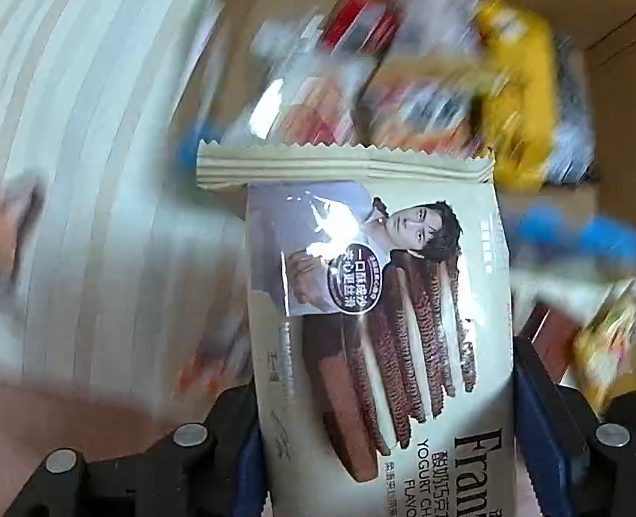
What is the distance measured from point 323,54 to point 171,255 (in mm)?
160

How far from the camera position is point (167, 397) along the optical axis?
27.3 cm

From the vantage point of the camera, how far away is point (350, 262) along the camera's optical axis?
9.2 centimetres

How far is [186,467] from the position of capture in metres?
0.074

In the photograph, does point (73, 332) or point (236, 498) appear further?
point (73, 332)

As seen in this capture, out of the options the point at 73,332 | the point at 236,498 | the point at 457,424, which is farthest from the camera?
the point at 73,332

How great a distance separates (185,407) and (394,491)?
8.41 inches

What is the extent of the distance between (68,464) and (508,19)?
37.1cm

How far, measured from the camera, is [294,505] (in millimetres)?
86

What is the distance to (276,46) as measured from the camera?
0.920ft

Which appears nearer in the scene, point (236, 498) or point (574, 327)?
point (236, 498)

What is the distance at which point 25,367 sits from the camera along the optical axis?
0.254 metres

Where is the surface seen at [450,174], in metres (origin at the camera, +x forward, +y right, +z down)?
(0.101, 0.030, -0.019)

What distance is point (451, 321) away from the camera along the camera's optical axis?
9.5 cm

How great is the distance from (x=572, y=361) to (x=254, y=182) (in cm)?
32.3

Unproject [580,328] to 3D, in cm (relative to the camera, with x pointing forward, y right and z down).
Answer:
(32.4, 20.5, 5.9)

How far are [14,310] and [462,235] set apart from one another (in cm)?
28.0

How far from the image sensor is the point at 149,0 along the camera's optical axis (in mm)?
287

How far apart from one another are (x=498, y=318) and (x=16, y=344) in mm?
289

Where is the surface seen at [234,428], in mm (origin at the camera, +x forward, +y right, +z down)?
(88, -18, 34)

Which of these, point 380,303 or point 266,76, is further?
point 266,76

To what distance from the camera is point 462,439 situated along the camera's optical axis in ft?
0.307

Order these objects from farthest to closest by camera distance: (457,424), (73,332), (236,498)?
(73,332), (457,424), (236,498)
